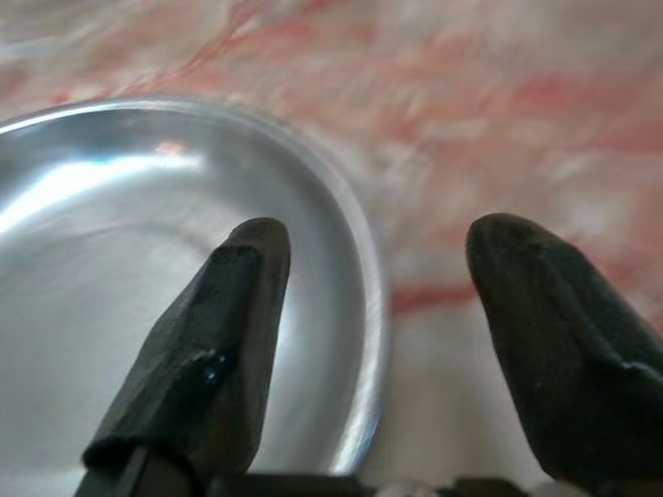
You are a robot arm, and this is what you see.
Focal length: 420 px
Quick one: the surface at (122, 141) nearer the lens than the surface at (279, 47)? Yep
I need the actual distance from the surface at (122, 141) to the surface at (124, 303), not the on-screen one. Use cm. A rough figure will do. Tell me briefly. Around 7 cm.
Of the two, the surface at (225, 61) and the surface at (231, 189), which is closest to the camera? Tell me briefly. The surface at (231, 189) is the nearer one.
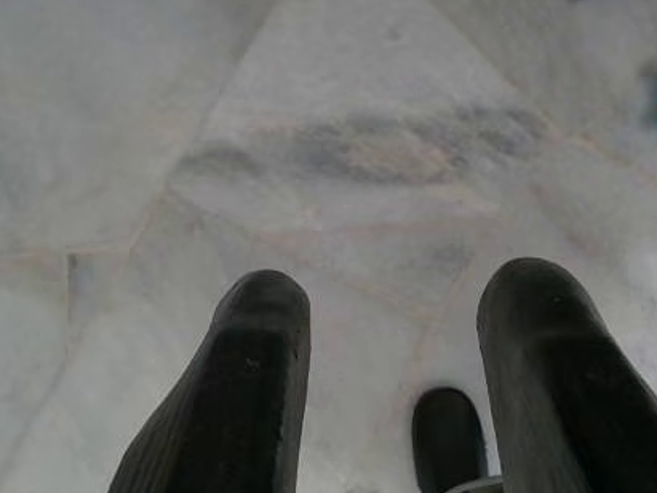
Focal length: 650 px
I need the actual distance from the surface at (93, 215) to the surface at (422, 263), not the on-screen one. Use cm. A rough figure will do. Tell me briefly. Around 35 cm.
